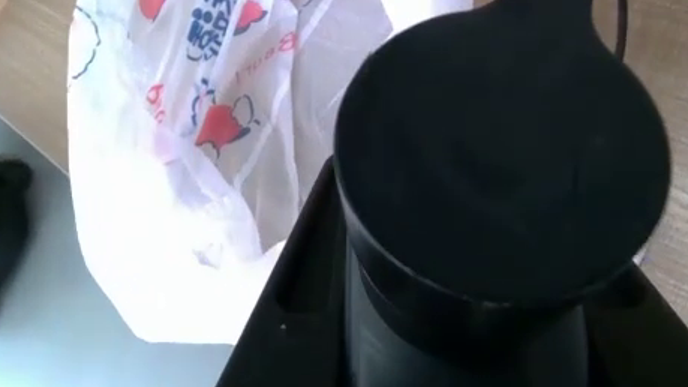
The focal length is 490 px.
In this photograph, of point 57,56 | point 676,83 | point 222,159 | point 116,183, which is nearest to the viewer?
point 676,83

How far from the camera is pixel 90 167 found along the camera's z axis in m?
0.311

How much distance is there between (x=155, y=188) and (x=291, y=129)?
100mm

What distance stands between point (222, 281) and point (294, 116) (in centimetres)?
13.3

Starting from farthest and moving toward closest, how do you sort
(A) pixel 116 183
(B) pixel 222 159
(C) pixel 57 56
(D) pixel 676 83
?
1. (C) pixel 57 56
2. (B) pixel 222 159
3. (A) pixel 116 183
4. (D) pixel 676 83

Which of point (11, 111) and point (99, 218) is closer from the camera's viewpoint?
point (99, 218)

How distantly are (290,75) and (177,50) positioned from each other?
8.4 centimetres

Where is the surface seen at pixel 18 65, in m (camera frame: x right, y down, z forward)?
(-0.371, -0.147, 0.593)

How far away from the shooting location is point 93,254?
28.6cm

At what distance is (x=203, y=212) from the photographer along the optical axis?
33.0 centimetres

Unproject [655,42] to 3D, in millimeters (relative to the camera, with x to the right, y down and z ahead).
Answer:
(175, -85, 257)

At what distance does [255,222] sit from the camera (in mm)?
338

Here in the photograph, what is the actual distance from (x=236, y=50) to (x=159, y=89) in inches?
2.46

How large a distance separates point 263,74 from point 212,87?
40 millimetres

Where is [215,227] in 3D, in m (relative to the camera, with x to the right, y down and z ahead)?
(-0.082, 0.022, 0.324)

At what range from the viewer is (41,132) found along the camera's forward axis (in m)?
0.541

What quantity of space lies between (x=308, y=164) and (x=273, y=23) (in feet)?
0.382

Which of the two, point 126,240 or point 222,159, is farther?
point 222,159

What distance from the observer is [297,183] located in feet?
1.133

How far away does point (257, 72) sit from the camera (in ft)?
1.250

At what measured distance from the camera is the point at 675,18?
255 millimetres

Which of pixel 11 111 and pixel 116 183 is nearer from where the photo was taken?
pixel 116 183

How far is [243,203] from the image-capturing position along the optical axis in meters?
0.340
